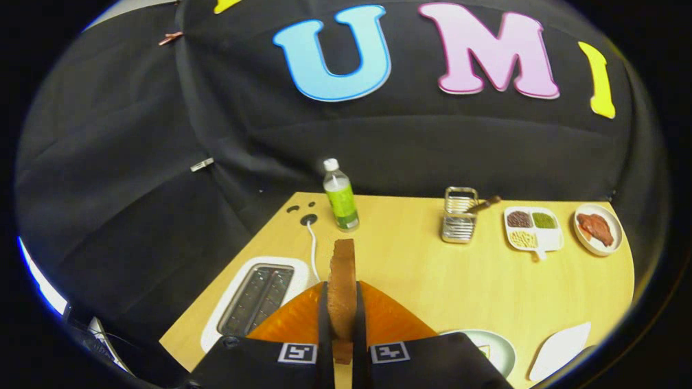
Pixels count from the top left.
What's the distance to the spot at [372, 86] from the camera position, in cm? 53.0 cm
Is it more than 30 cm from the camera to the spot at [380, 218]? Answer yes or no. yes
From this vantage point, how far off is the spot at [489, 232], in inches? 17.8 in
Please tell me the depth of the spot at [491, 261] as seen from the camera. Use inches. 15.0 in
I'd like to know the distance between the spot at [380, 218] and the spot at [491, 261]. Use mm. 317 mm
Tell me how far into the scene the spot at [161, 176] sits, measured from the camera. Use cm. 58.4 cm
